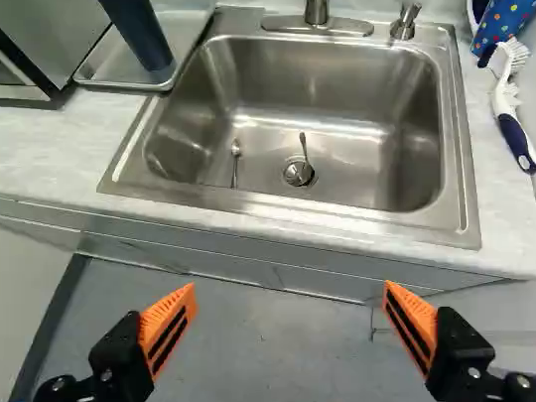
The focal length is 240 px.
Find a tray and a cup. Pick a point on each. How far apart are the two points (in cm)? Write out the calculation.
Tray: pixel (184, 28), depth ≈ 58.1 cm
Cup: pixel (138, 31), depth ≈ 45.5 cm
Offset in the image plane ≈ 11.9 cm
Depth offset = 58.1 - 45.5 = 12.6 cm
Total distance = sqrt(offset in the image plane^2 + depth offset^2) = sqrt(11.9^2 + 12.6^2) = 17.3 cm
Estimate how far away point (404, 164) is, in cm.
59.1
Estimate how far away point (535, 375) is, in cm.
33.4
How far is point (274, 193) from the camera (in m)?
0.66
